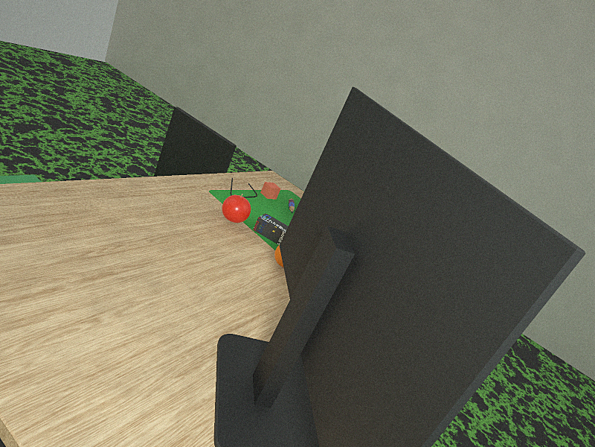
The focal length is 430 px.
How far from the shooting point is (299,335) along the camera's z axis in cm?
55.2

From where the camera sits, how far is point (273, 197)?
4.373 feet

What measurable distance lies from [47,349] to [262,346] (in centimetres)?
31.2

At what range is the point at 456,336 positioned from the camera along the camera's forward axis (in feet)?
1.032

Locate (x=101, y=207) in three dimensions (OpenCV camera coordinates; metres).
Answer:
(-0.413, -0.034, 0.899)

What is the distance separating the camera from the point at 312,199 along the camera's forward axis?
0.718 meters

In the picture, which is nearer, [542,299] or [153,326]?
[542,299]

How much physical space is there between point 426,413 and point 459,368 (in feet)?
0.153

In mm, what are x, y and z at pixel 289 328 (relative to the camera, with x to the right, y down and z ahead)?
(-10, 137, 561)

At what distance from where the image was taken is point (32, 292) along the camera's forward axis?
2.055 feet

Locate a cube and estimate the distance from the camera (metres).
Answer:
(270, 190), 1.309 metres

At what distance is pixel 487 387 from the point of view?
96.16 inches

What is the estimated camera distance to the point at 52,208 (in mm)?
824

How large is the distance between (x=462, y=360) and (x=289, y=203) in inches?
41.10

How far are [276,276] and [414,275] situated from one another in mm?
583

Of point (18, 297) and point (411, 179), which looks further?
point (18, 297)

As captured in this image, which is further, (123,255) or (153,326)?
(123,255)

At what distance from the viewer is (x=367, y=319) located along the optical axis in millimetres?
438
